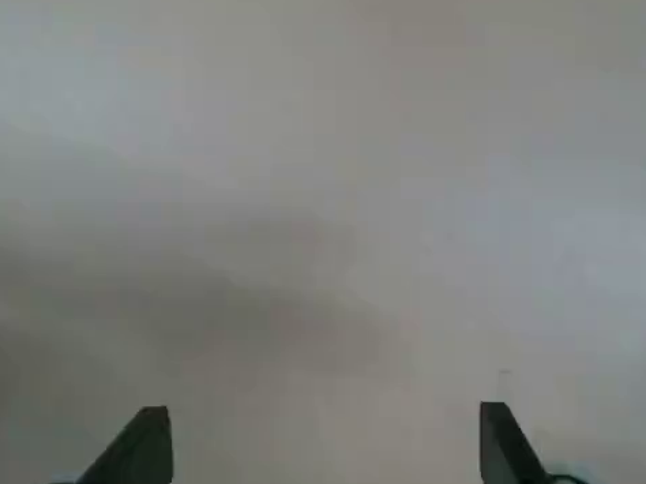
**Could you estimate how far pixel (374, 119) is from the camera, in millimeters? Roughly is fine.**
About 347 mm.

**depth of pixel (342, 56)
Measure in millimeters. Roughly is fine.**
About 348 mm.

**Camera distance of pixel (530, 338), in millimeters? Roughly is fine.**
About 339 mm.

